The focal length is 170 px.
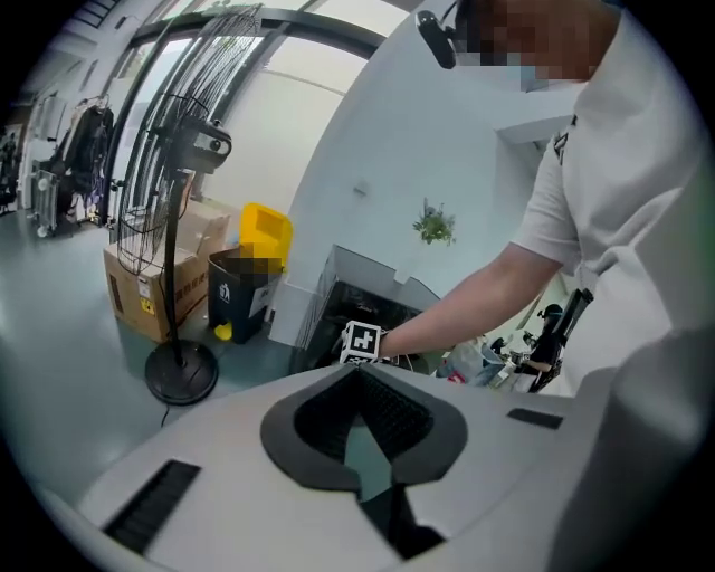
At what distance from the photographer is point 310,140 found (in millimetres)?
1020

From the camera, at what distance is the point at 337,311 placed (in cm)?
47.5

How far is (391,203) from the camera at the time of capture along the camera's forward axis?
1.037 meters

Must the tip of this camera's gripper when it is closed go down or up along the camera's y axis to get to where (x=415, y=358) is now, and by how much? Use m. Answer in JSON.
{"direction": "down", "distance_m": 0.224}

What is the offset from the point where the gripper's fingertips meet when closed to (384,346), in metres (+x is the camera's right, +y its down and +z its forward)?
(0.052, 0.077, 0.238)

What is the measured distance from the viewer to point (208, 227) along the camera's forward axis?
79.2cm

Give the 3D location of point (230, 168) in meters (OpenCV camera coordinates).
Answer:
(-1.025, -0.963, 1.016)

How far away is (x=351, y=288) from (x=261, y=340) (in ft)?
3.269

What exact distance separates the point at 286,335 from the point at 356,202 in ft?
3.389

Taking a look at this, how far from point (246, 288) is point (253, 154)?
3.652ft

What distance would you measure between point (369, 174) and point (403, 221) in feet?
1.262

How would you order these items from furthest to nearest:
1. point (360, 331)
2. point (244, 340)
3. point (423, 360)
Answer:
point (244, 340) → point (423, 360) → point (360, 331)

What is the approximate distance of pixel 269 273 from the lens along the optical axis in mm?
984

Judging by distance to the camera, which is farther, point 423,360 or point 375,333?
point 423,360

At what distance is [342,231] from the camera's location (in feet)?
3.482

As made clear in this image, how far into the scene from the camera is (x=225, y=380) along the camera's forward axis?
717 mm

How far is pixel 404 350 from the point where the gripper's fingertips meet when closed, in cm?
25.3

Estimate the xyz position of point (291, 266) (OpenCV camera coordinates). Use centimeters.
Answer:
(-43.8, -13.2, 108.1)

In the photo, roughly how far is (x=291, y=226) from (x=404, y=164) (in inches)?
32.69

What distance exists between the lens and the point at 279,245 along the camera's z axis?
99.4 centimetres

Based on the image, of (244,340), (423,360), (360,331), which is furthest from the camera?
(244,340)

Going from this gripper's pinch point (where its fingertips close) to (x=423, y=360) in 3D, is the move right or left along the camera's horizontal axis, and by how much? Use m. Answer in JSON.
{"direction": "right", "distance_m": 0.261}

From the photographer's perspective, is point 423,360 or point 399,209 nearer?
point 423,360

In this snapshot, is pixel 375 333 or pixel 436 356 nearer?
pixel 375 333

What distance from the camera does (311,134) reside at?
1.009 meters

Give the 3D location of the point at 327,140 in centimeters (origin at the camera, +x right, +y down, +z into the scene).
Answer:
(-17.6, -89.3, 83.6)

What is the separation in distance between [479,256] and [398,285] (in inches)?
45.89
